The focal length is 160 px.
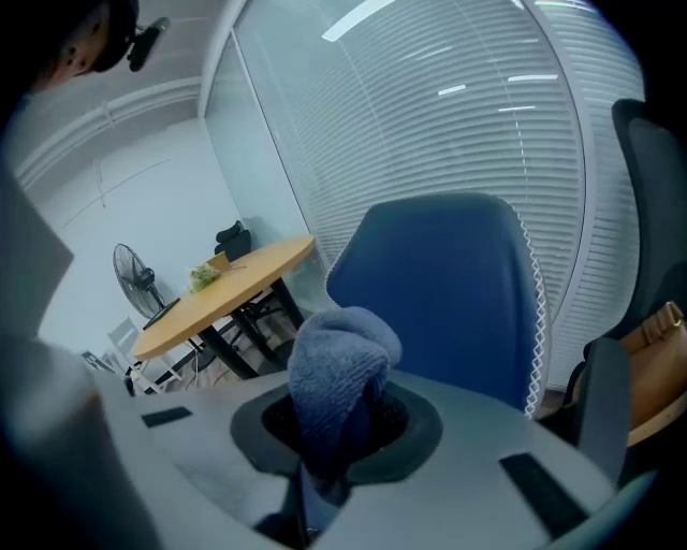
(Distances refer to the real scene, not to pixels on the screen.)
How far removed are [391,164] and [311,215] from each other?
473 mm

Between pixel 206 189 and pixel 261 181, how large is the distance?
1004 millimetres

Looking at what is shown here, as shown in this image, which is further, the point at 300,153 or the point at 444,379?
the point at 300,153

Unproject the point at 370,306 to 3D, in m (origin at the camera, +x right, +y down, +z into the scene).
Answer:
(0.054, 0.052, 0.319)

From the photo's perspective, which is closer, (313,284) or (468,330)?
(468,330)

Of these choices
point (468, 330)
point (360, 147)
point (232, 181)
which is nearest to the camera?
point (468, 330)

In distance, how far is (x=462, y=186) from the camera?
33.0cm

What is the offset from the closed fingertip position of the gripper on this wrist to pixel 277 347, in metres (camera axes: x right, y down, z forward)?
(-0.520, 0.480, 1.080)

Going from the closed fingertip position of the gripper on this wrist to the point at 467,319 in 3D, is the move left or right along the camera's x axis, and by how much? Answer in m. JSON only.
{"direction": "right", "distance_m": 0.145}

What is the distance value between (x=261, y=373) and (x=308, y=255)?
2.958 feet

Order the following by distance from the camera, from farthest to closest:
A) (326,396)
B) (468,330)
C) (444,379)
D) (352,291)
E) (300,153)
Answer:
(300,153) > (352,291) > (444,379) > (468,330) > (326,396)

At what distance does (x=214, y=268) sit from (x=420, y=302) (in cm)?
84.7

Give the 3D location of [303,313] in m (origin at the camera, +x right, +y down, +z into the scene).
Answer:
(-0.384, 0.309, 1.499)

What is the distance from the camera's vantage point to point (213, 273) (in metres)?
0.62

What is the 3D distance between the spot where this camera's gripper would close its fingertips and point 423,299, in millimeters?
157

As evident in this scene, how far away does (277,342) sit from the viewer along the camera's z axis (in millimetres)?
1245

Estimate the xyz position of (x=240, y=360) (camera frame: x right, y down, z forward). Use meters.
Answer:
(-0.468, 0.364, 0.624)

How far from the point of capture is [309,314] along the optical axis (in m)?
1.45

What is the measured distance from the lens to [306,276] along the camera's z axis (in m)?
1.18

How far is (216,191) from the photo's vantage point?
4.327 feet

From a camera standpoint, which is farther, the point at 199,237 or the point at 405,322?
the point at 199,237

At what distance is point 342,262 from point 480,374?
1.058 feet

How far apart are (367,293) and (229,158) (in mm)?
1666

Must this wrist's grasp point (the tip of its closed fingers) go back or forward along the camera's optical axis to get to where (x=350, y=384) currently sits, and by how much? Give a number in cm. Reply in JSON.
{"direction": "back", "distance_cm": 4.2}

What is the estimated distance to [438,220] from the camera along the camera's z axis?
17.5 cm

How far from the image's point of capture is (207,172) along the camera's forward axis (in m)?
1.21

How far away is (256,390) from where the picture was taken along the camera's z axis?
2.50 inches
